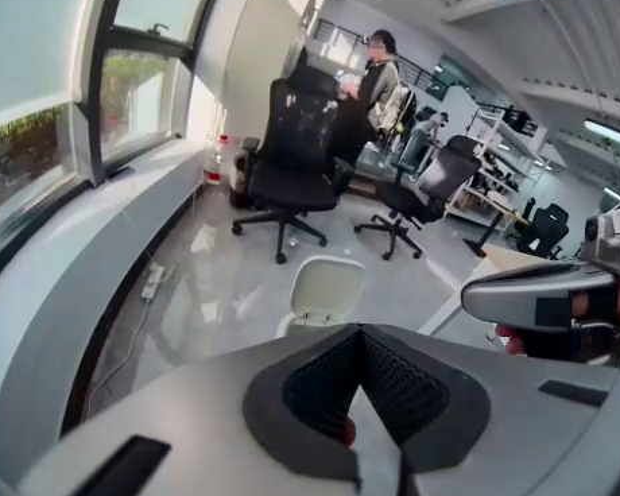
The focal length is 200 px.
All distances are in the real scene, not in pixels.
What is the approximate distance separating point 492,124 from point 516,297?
3.744 metres

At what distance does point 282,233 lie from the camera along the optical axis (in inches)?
52.46

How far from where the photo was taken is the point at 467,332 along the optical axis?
1.100m

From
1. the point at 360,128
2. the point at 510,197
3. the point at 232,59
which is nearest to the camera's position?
the point at 232,59

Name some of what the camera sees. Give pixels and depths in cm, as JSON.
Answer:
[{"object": "raised lid", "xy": [325, 291], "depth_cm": 56.4}]

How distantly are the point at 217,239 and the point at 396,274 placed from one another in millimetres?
1286

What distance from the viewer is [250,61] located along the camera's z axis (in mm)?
1094

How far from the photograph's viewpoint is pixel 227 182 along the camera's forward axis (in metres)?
1.534

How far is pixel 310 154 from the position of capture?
4.256 feet

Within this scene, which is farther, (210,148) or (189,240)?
(210,148)

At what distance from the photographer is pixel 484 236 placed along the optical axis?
216.7cm

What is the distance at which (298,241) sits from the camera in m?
1.470

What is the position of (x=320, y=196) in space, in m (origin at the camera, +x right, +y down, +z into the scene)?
(0.053, -0.300, 1.151)

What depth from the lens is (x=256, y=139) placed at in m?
1.070

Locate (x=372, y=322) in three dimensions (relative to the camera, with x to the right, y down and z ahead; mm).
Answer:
(339, 431, 1087)

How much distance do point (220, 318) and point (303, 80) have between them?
4.674ft

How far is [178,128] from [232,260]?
3.846 ft

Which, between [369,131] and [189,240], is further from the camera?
[369,131]
